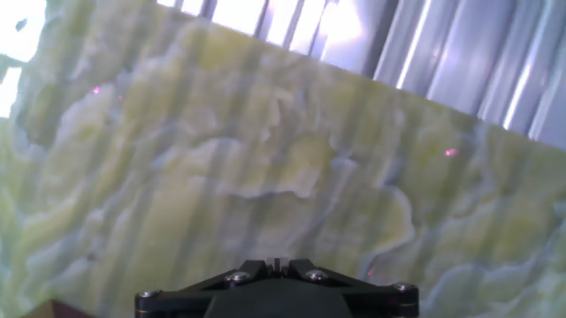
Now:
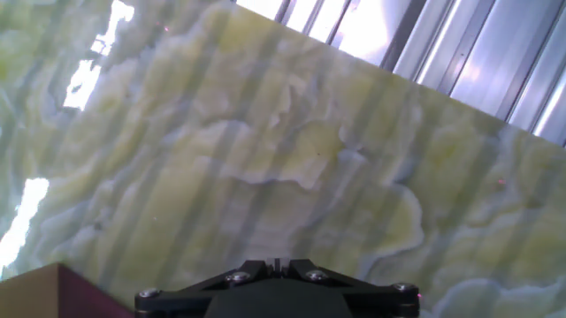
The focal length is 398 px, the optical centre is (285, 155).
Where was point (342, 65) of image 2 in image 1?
[326, 76]
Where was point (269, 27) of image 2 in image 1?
[249, 43]
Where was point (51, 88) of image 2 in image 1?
[20, 120]
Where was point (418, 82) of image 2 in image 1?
[398, 87]
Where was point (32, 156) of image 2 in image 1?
[7, 194]
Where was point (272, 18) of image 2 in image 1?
[251, 33]
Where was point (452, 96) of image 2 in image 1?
[430, 98]
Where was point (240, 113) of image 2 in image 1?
[230, 130]
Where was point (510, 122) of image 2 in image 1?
[483, 118]
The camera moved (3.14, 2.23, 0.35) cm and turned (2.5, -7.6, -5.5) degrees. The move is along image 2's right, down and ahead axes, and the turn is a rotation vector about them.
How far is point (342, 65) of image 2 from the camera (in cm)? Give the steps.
In image 1: (326, 76)
Lens distortion: small
Corrected for the turn = (326, 76) rotated by (-2.5, 7.6, 5.5) degrees = (387, 99)
Parallax in x = 387 - 342 = 45 px
Pixels from centre = 387 - 285 = 102 px
Depth = (focal length * move right - pixels from centre * move ahead) / parallax = (398 * 3.14 - 102 * 0.35) / 45 = (1249.72 - 35.7) / 45 = 1214.02 / 45 = 27.0 cm
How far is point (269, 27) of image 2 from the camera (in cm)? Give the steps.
In image 1: (249, 43)
Lens distortion: small
Corrected for the turn = (249, 43) rotated by (-2.5, 7.6, 5.5) degrees = (312, 61)
Parallax in x = 312 - 269 = 43 px
Pixels from centre = 312 - 285 = 27 px
Depth = (focal length * move right - pixels from centre * move ahead) / parallax = (398 * 3.14 - 27 * 0.35) / 43 = (1249.72 - 9.45) / 43 = 1240.27 / 43 = 28.8 cm
